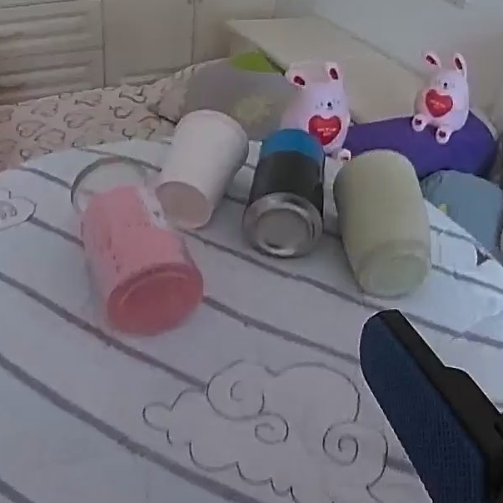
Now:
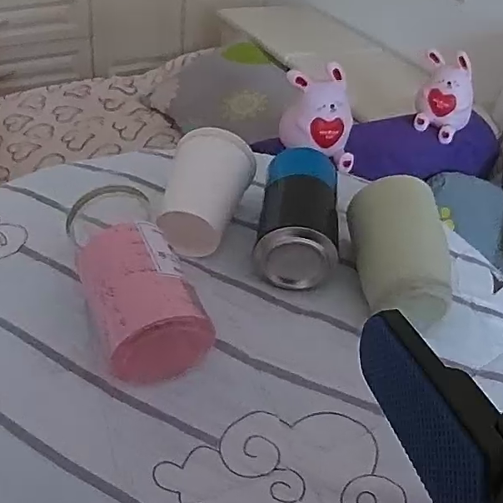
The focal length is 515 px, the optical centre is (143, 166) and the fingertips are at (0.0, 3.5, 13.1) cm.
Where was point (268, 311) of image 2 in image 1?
[257, 275]
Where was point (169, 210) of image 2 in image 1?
[166, 181]
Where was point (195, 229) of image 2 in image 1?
[189, 199]
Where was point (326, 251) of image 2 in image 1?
[311, 218]
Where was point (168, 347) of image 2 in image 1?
[160, 297]
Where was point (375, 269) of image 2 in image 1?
[357, 235]
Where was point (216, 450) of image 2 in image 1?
[204, 394]
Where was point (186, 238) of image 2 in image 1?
[182, 209]
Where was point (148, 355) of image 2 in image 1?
[141, 304]
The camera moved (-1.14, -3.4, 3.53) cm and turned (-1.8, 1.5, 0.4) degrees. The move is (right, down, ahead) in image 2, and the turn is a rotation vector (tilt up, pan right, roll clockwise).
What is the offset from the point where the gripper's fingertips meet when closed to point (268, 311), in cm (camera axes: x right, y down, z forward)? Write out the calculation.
Match in image 1: (257, 275)
Lens distortion: too large to triangulate
Depth by eye ~ 35.4 cm
Right of the camera ~ 9.0 cm
Down from the camera ~ 10.5 cm
Offset = (right, down, depth) - fingertips = (9.0, 10.5, 35.4) - (0.0, 3.5, 13.1) = (9.0, 7.0, 22.3) cm
Is that point where the fingertips would close? no
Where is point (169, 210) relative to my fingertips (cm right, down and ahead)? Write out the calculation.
Match in image 1: (166, 181)
Lens distortion: small
With the camera's turn undone = (166, 181) rotated by (1.8, -1.5, -0.4) degrees = (153, 165)
Parallax in y = 165 - 210 = -45 px
Pixels from centre = 165 - 166 = -1 px
Depth = (focal length * move down - pixels from centre * move ahead) / parallax = (515 * (-3.4) - (-1) * 3.53) / (-45) = (-1751 - (-3.53)) / (-45) = -1747.47 / (-45) = 38.8 cm
Right of the camera = (x - centre x) * depth / focal length = (169 - 143) * 38.8 / 515 = 2.0 cm
Down from the camera = (y - centre y) * depth / focal length = (210 - 166) * 38.8 / 515 = 3.3 cm
Offset = (right, down, depth) - fingertips = (2.0, 3.3, 38.8) - (0.0, 3.5, 13.1) = (2.0, -0.2, 25.7) cm
Is that point where the fingertips would close? no
